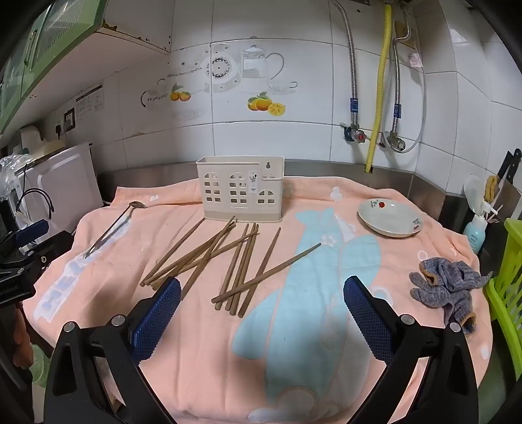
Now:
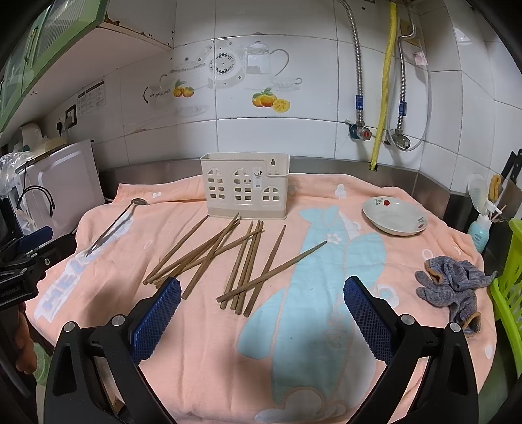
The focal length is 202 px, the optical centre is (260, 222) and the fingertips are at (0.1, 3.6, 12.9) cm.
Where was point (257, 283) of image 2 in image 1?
[251, 284]
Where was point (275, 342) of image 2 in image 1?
[269, 342]
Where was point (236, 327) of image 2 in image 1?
[230, 328]
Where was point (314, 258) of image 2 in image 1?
[309, 259]
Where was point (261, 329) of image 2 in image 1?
[255, 329]
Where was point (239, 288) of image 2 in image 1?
[233, 289]
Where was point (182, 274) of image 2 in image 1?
[179, 276]
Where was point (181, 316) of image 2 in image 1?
[178, 317]
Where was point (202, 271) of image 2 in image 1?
[198, 273]
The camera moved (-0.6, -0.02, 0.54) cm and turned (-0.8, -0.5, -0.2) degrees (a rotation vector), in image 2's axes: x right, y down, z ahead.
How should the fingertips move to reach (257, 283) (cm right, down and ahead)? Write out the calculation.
Same point in image 1: (251, 284)
Lens distortion: small
With the camera's turn undone = (251, 284) rotated by (0.8, 0.5, 0.2) degrees = (253, 281)
Disparity in x = 253 - 257 = -4 px, too small to triangulate
Depth ≈ 29.8 cm
Right of the camera ≈ -0.5 cm
Down from the camera ≈ 9.4 cm
From the fingertips = (right, down, depth) - fingertips = (-0.5, 9.4, 29.8) - (0.1, 3.6, 12.9) = (-0.6, 5.8, 16.9) cm
Is that point where the fingertips would close? no
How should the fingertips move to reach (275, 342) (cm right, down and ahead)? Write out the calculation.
Same point in image 1: (269, 342)
Lens distortion: too large to triangulate
Depth ≈ 21.4 cm
Right of the camera ≈ 1.8 cm
Down from the camera ≈ 14.7 cm
From the fingertips = (right, down, depth) - fingertips = (1.8, 14.7, 21.4) - (0.1, 3.6, 12.9) = (1.7, 11.1, 8.5) cm
Is that point where the fingertips would close? no
